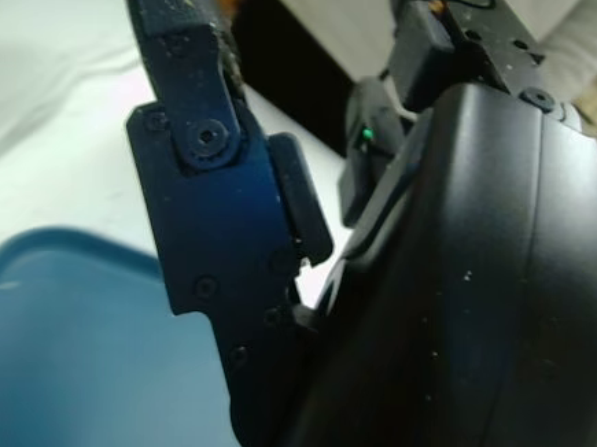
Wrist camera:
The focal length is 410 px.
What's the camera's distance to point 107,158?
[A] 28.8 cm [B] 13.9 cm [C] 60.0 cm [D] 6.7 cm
A
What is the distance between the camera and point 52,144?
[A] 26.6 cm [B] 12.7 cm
A
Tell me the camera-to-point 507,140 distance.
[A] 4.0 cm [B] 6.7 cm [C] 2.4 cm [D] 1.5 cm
B
